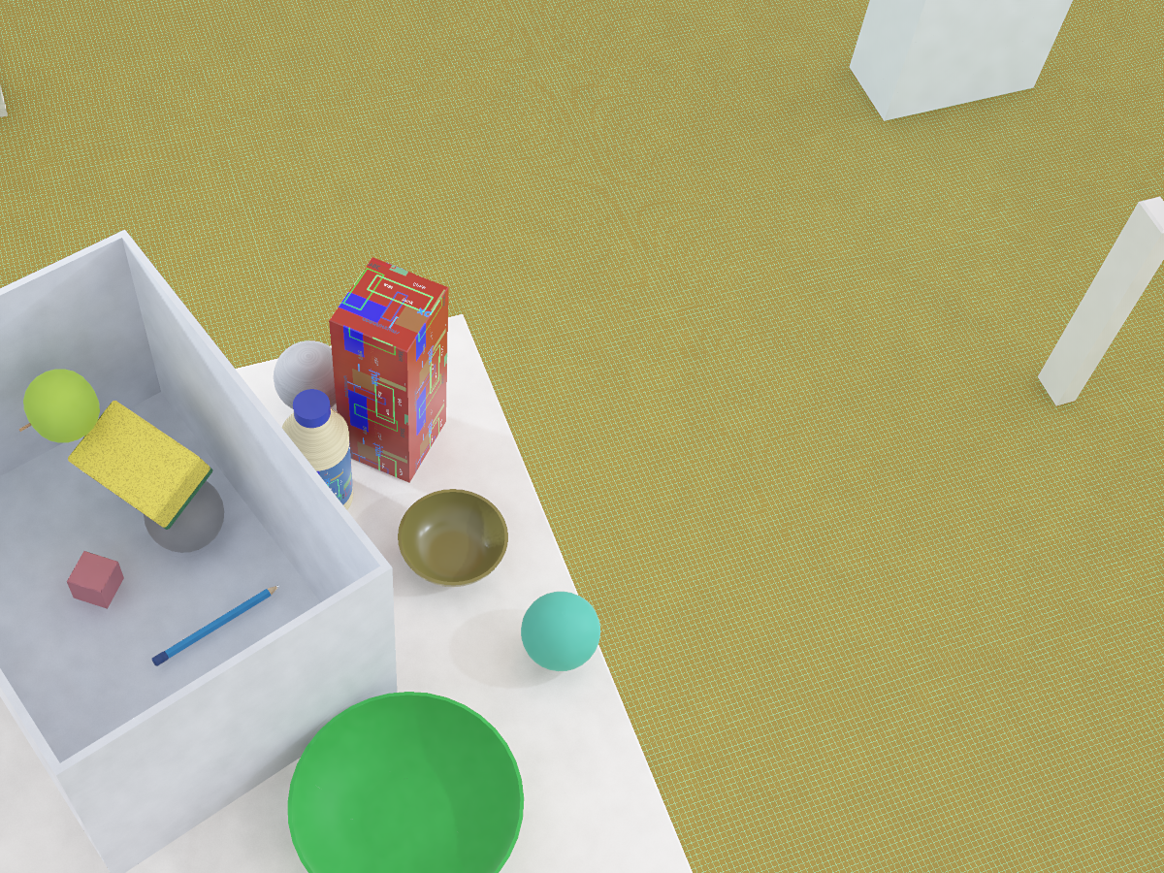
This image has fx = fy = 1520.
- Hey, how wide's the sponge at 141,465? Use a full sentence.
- For the sponge at 141,465, the width is 0.06 meters.
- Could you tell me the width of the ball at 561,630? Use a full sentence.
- The true width of the ball at 561,630 is 0.06 meters.
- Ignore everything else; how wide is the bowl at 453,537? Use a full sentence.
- The estimated width of the bowl at 453,537 is 0.10 meters.
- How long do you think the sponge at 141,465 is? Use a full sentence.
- The span of the sponge at 141,465 along its longest direction is 0.10 meters.
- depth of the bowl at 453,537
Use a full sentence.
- The bowl at 453,537 has a depth from the camera of 1.34 meters.
